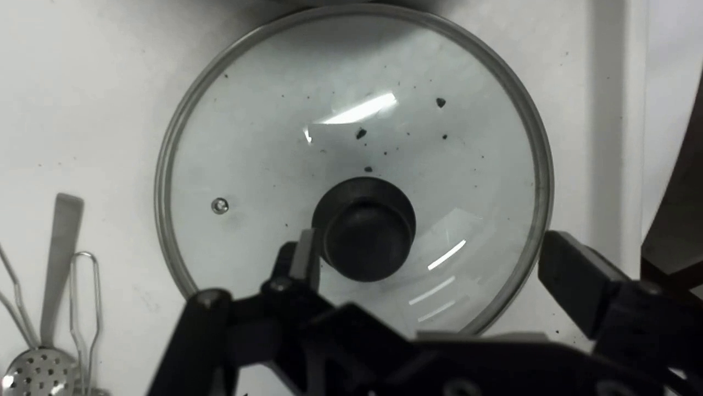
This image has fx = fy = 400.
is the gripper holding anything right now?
it doesn't look like it's gripping anything, as its jaws are open over the lid.
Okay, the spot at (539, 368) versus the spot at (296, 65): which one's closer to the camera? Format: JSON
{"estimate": "spot at (539, 368)"}
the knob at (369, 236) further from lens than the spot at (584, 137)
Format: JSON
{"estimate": false}
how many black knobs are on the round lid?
just one
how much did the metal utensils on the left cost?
i can't tell what they cost from a photo.
